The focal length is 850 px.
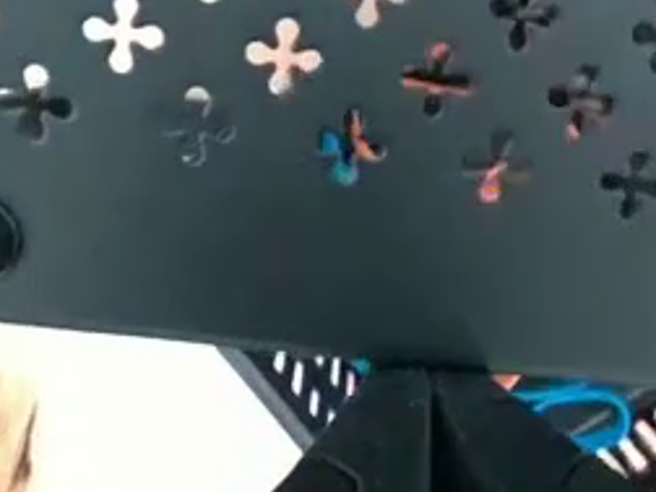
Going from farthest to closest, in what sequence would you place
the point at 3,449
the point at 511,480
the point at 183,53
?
the point at 3,449
the point at 183,53
the point at 511,480

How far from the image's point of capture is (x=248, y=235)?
96 mm

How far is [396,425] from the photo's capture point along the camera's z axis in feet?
0.269

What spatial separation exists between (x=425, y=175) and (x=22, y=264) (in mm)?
46

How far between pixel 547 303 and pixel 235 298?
0.037 m

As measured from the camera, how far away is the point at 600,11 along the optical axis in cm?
9.4

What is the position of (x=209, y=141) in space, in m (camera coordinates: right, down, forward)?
(-0.013, -0.012, 0.094)

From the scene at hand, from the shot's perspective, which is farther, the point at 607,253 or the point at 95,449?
the point at 95,449

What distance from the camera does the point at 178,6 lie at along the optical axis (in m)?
0.091

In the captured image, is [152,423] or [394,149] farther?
[152,423]

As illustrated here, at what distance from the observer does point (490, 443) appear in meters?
0.078

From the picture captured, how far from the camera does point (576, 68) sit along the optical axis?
0.095 metres

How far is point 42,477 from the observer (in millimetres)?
240

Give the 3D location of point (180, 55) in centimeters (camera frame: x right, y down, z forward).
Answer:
(-1.6, -2.1, 9.2)

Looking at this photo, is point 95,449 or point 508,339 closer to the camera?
point 508,339

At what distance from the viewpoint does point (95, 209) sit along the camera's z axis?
0.309 feet

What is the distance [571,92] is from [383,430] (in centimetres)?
4.4

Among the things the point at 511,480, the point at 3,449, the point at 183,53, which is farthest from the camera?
the point at 3,449

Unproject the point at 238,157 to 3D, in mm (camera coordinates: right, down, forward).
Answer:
(-10, -10, 94)

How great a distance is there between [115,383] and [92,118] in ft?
0.511

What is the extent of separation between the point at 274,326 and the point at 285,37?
0.107ft

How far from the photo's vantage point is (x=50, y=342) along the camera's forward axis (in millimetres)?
231
